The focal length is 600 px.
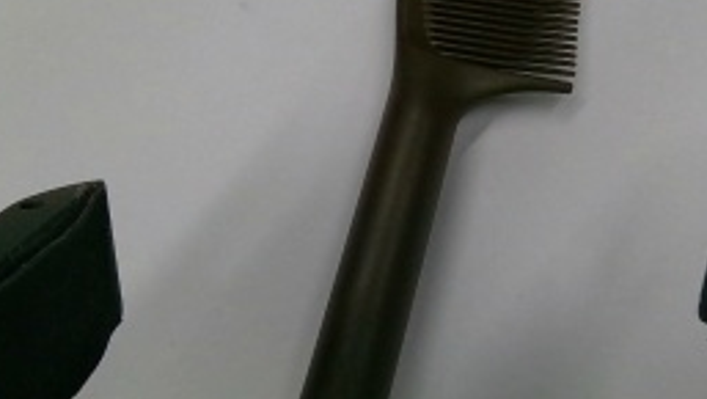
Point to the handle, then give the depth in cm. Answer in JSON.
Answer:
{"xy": [378, 271], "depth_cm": 13.4}

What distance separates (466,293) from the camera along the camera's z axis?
0.470 feet

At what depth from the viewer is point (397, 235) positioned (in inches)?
5.38

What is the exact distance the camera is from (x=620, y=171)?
14.4 cm

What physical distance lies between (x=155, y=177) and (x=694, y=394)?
0.148 metres

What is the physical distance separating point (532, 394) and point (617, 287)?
3.1cm

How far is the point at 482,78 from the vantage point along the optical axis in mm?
150

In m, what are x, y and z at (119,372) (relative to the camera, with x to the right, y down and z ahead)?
(-0.061, 0.046, 0.158)

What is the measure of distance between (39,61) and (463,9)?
5.56 inches

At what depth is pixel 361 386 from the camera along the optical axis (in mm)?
127

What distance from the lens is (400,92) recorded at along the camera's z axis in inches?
5.90

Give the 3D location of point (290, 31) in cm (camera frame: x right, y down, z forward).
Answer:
(-1.9, -5.1, 18.1)

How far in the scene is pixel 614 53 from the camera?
6.06 inches

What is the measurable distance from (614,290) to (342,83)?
0.090 m

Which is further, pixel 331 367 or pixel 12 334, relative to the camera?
pixel 331 367

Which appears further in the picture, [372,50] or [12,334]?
[372,50]

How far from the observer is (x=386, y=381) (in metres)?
0.130

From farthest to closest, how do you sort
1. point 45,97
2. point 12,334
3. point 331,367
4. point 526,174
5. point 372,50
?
1. point 45,97
2. point 372,50
3. point 526,174
4. point 331,367
5. point 12,334
